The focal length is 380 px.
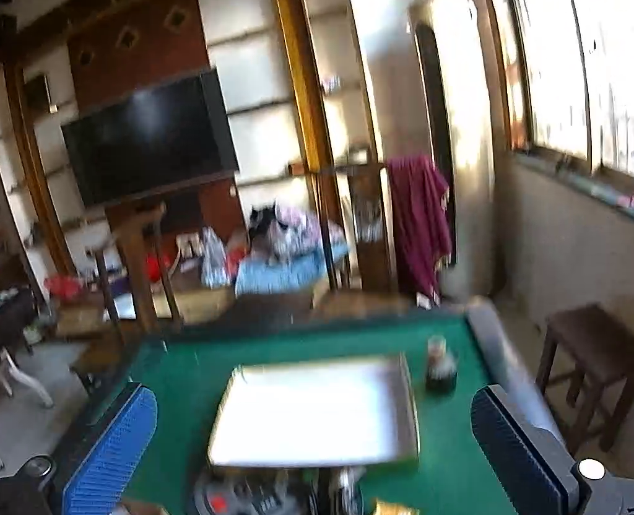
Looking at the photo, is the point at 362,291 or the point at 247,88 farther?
the point at 247,88

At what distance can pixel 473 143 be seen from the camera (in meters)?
1.826

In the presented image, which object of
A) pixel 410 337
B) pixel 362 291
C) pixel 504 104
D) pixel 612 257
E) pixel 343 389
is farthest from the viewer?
pixel 504 104

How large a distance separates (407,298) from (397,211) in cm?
33.5

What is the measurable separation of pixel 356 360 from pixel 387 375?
0.212ft

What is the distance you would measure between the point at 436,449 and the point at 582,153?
4.867 ft

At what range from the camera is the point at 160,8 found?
6.398ft

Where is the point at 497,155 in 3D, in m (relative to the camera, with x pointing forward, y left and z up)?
(1.945, -1.027, 0.593)

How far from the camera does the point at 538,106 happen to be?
162.4cm

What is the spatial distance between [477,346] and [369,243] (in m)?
0.807

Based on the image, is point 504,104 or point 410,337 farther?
point 504,104

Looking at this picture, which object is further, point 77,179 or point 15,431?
point 77,179

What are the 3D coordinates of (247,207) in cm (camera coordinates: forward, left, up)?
(248.9, 45.7, 33.7)

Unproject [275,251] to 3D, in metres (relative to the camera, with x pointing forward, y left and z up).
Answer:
(2.125, 0.234, 0.037)

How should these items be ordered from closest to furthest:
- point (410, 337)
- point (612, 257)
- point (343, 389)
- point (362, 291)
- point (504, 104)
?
1. point (343, 389)
2. point (410, 337)
3. point (612, 257)
4. point (362, 291)
5. point (504, 104)

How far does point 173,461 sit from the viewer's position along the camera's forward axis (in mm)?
550

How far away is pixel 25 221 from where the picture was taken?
2.523 meters

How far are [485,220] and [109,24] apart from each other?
9.051 ft

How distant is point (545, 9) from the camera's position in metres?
1.254

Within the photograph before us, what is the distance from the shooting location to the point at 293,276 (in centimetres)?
202.6

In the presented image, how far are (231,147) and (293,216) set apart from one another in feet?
1.996

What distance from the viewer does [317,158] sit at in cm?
228.0

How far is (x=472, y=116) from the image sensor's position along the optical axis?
5.807 feet
